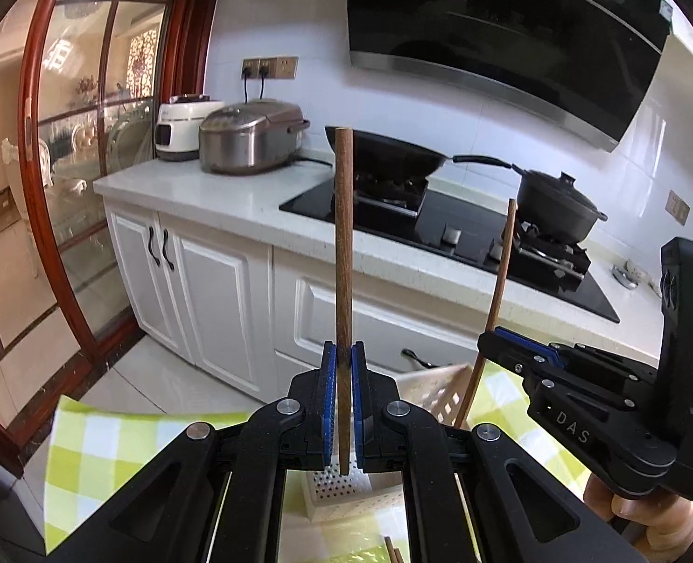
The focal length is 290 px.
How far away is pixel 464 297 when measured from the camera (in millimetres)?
436

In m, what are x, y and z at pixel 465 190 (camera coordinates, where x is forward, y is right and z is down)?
(0.874, 0.399, -0.306)

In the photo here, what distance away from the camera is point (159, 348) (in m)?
1.096

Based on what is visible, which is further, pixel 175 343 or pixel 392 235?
pixel 175 343

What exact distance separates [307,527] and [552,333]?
47.6 centimetres

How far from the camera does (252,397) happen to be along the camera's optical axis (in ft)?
3.279

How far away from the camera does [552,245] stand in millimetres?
542

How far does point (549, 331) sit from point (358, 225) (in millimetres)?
408

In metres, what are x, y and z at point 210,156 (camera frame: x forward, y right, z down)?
(0.694, -0.386, -0.354)

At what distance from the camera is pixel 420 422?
0.073m

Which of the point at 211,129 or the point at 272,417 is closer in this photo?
the point at 272,417

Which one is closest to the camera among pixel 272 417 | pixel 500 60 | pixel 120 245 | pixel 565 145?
pixel 272 417

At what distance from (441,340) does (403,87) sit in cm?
79.1

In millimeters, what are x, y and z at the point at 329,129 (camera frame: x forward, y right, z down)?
(590, -38, -347)

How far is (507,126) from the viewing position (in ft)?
2.384

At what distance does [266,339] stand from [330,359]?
655mm

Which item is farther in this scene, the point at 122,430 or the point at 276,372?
the point at 276,372

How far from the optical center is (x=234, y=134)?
0.653m

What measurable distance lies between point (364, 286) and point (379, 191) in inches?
10.01

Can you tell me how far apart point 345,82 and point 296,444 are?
1.052m

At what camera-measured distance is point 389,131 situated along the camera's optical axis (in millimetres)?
871

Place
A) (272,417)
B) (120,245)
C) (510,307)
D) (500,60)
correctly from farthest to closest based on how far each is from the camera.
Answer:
(120,245) > (500,60) > (510,307) > (272,417)

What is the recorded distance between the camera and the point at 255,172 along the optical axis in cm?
76.2
